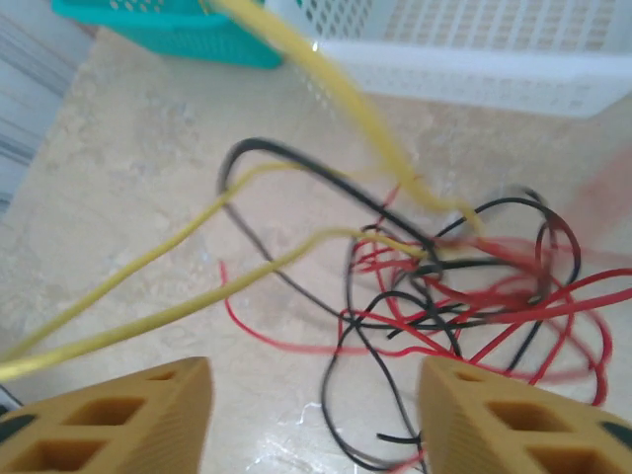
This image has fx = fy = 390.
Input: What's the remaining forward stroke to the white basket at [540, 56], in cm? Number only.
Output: 14.6
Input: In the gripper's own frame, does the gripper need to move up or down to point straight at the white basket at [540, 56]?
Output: up
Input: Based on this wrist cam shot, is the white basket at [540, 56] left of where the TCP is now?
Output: No.
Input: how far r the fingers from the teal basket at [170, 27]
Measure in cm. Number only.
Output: 32.1
